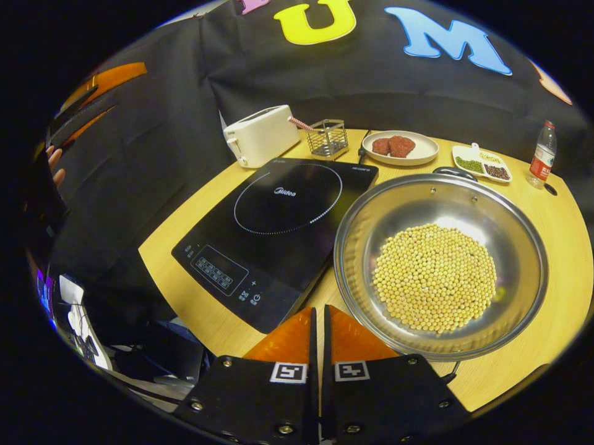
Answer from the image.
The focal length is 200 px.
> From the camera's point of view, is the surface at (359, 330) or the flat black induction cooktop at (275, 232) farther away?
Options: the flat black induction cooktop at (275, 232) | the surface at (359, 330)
the flat black induction cooktop at (275, 232)
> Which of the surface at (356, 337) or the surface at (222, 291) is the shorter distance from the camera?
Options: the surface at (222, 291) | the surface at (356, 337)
the surface at (356, 337)
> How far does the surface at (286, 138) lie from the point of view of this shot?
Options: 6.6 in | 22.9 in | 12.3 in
22.9 in
